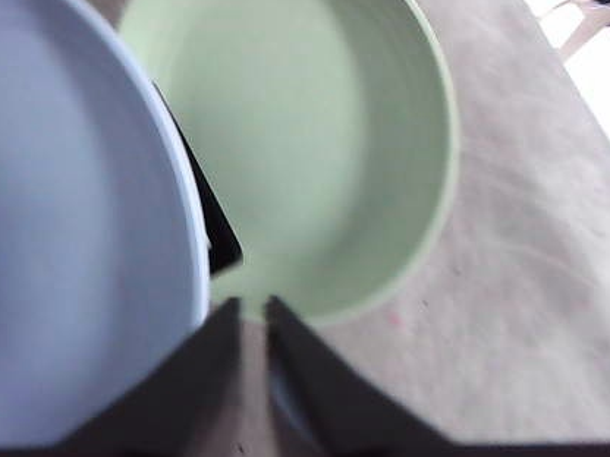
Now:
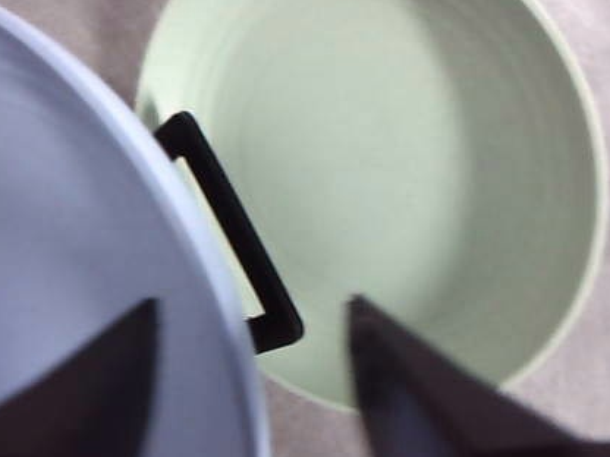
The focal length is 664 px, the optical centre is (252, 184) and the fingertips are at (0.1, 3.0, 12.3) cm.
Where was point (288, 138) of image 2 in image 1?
[231, 107]
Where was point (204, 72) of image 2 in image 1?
[163, 51]
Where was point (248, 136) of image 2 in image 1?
[198, 106]
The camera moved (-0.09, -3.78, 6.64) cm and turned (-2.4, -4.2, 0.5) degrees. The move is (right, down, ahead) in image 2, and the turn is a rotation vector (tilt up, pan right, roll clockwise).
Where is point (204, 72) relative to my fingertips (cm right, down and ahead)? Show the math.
In image 1: (163, 51)
Lens distortion: small
Without the rotation = (163, 51) rotated by (2.4, 4.2, -0.5) degrees = (210, 23)
Disparity in y = 23 - 72 = -49 px
Pixels from centre = 23 - 184 = -161 px
Depth = (focal length * move down - pixels from centre * move ahead) / disparity = (664 * (-3.78) - (-161) * 6.64) / (-49) = (-2509.92 - (-1069.04)) / (-49) = -1440.88 / (-49) = 29.4 cm
Right of the camera = (x - centre x) * depth / focal length = (204 - 252) * 29.4 / 664 = -2.1 cm
Down from the camera = (y - centre y) * depth / focal length = (72 - 184) * 29.4 / 664 = -5.0 cm
Offset = (right, down, depth) - fingertips = (-2.1, -5.0, 29.4) - (0.1, 3.0, 12.3) = (-2.2, -8.0, 17.1) cm
Between the fingers? no
